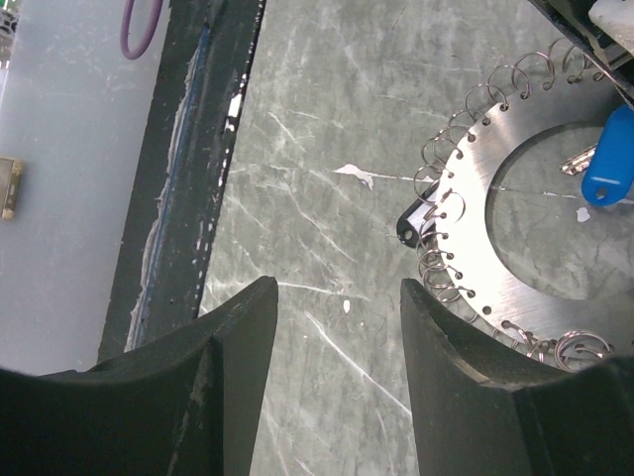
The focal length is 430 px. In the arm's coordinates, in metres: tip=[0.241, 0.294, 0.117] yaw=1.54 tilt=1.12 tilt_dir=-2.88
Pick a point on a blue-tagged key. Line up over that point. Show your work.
Blue-tagged key: at (631, 133)
Going straight down, the gripper lands at: (440, 297)
Offset right in the image ≈ 0.097 m
Offset up in the image ≈ 0.071 m
Image right, in the arm's axes = (cos(yaw), sin(yaw)) = (cos(1.54), sin(1.54)) = (0.031, 1.000)
Image up, in the arm's axes = (-sin(yaw), cos(yaw)) = (-1.000, 0.031)
Move = offset right × image right + offset up × image up = 0.097 × (0.031, 1.000) + 0.071 × (-1.000, 0.031) = (-0.068, 0.099) m
Goal = tip + move = (0.241, 0.294) + (-0.068, 0.099) = (0.173, 0.393) m
Length of the move = √((-0.068)² + 0.099²) = 0.120 m
Already lined up (within 0.02 m)? 0.120 ≥ 0.02, so no
